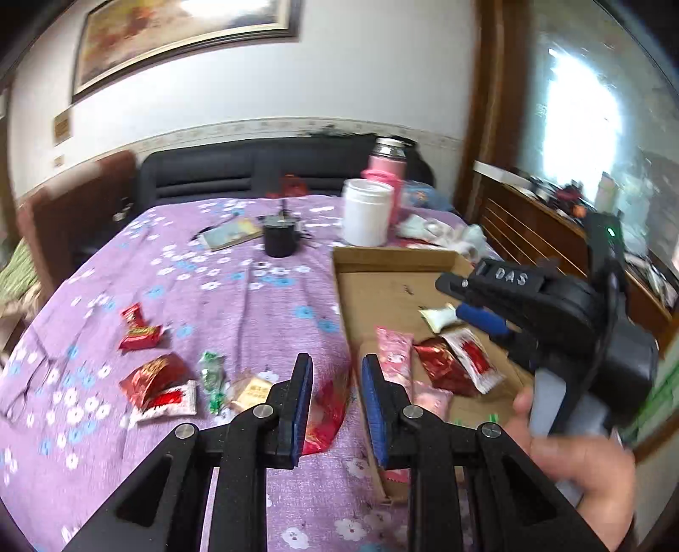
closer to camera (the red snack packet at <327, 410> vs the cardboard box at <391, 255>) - the red snack packet
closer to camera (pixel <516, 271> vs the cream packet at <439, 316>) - pixel <516, 271>
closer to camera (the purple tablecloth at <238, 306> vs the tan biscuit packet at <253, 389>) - the tan biscuit packet
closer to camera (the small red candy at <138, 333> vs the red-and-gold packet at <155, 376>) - the red-and-gold packet
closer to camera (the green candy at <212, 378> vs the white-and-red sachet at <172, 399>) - the white-and-red sachet
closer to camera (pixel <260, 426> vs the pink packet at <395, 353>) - pixel <260, 426>
